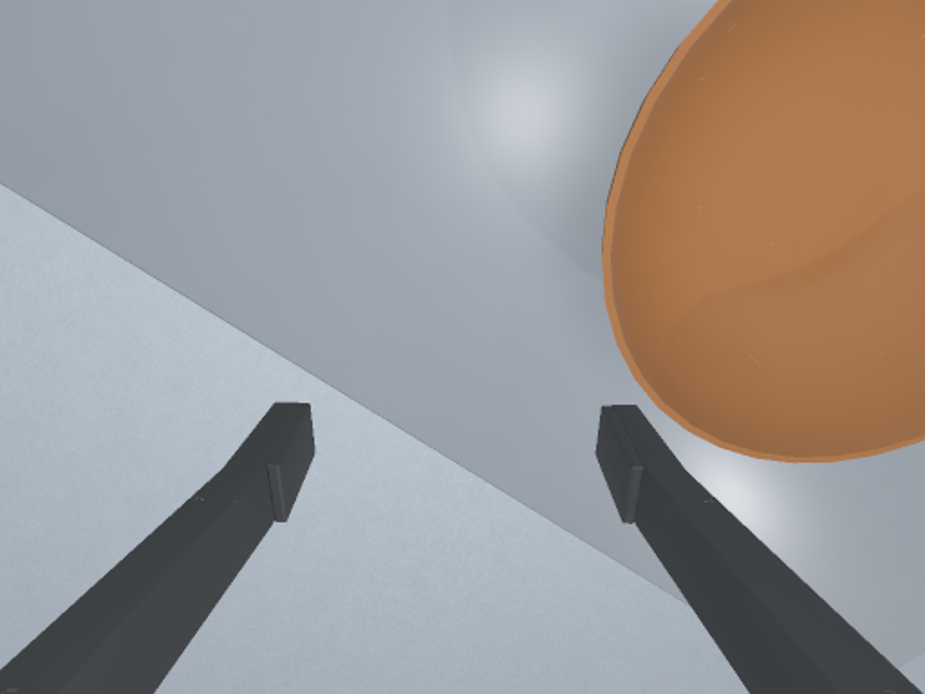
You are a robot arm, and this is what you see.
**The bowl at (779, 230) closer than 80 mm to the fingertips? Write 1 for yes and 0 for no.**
0

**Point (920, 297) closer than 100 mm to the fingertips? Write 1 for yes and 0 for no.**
0

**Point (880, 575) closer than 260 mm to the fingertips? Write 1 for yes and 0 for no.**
0

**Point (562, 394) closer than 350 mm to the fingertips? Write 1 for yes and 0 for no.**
1

